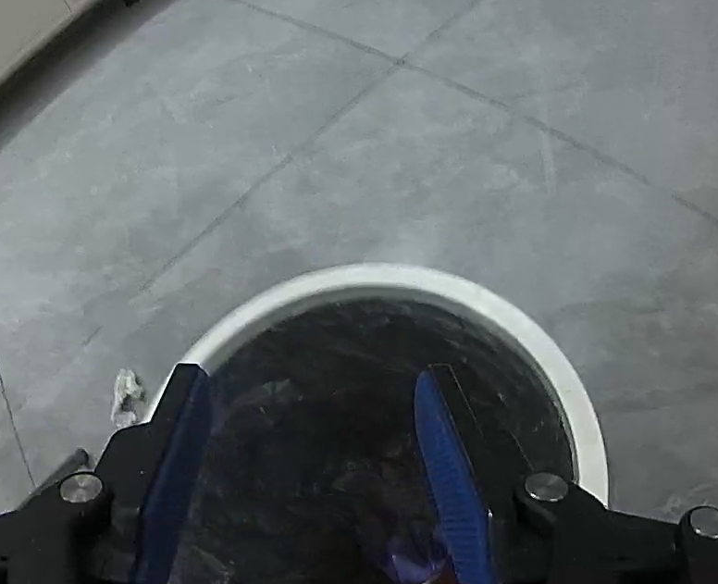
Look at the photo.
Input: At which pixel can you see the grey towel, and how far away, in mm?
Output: I'd need a view that shows the grey towel, and this one doesn't.
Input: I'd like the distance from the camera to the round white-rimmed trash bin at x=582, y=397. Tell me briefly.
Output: About 252 millimetres from the camera.
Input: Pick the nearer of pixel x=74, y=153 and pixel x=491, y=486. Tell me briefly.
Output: Pixel x=491, y=486 is closer to the camera.
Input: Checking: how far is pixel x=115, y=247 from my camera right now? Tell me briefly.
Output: 830 millimetres from the camera.
